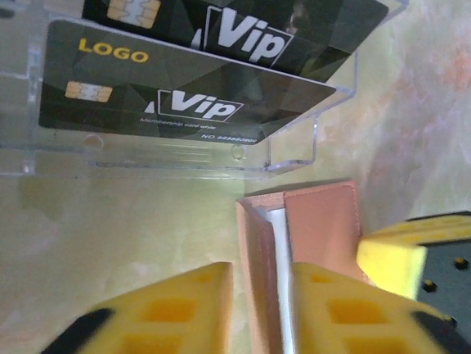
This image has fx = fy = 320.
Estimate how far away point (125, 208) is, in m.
0.120
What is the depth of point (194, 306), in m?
0.064
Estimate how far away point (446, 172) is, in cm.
27.0
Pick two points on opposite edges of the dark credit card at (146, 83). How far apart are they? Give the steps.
True size ≈ 8.5 cm
Edges: (44, 73), (320, 102)
Size in pixels = √((320 − 44)² + (102 − 73)²) = 278 px
